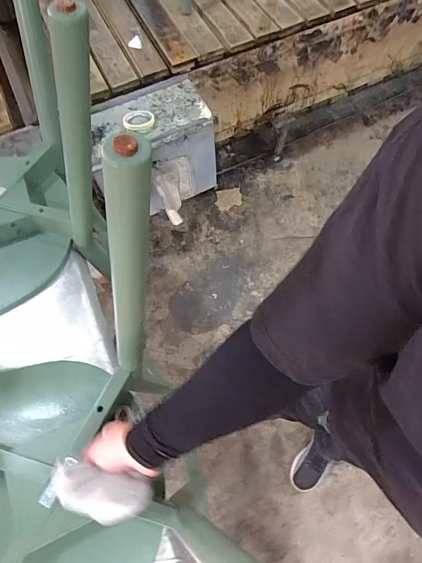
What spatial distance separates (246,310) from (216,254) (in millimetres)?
286

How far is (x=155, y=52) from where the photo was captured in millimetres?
1175

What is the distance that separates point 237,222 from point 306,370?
1300mm

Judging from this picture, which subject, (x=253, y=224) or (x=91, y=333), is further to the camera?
(x=253, y=224)

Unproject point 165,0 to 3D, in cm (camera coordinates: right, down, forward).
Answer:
(-16.2, -100.5, 127.5)

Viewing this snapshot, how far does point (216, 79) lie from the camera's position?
123.1cm

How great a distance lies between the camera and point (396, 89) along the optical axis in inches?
72.77

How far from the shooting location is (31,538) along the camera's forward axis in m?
0.483

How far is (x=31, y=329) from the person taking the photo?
877 millimetres

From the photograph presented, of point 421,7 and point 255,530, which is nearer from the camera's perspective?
point 255,530

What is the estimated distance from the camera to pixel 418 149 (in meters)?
0.173

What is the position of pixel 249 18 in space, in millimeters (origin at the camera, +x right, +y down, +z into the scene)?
(131, -904, 1226)

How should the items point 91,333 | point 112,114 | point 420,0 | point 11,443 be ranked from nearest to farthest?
point 11,443 → point 91,333 → point 112,114 → point 420,0

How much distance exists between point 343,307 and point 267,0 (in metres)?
1.432

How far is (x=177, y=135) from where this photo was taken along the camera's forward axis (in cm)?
108.1

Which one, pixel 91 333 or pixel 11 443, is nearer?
pixel 11 443

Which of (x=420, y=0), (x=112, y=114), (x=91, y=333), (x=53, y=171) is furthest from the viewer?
(x=420, y=0)

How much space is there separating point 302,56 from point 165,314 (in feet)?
3.618

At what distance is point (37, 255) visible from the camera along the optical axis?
0.744 metres

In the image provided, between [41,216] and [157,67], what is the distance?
0.742 metres

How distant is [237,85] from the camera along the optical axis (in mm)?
1276

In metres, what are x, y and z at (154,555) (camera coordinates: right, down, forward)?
(-0.083, 0.400, 0.522)

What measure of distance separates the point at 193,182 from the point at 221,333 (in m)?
0.573
